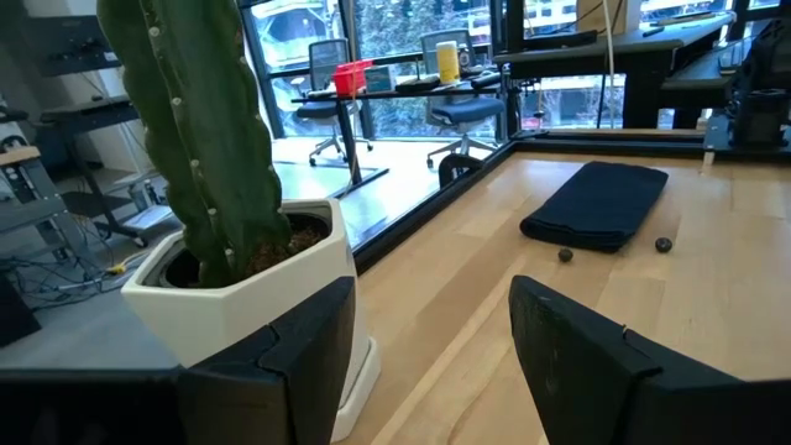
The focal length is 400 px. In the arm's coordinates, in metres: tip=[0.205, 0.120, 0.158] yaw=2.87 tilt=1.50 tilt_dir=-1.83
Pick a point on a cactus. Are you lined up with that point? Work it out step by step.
Cactus: pixel (174, 37)
Where the gripper would land, going straight down: below the picture
Error right in the picture ≈ -0.109 m
Error up in the picture ≈ 0.120 m
Picture right, in the arm's axes = (cos(yaw), sin(yaw)) = (cos(2.87), sin(2.87)) = (-0.963, 0.268)
Picture up, in the arm's axes = (-sin(yaw), cos(yaw)) = (-0.268, -0.963)
Move = error right · picture right + error up · picture up = -0.109 · (-0.963, 0.268) + 0.120 · (-0.268, -0.963) = (0.073, -0.145) m
New position = tip + move = (0.205, 0.120) + (0.073, -0.145) = (0.278, -0.025) m
Distance to move = √(0.073² + (-0.145)²) = 0.162 m
Lined up (within 0.02 m)? 0.162 ≥ 0.02, so no
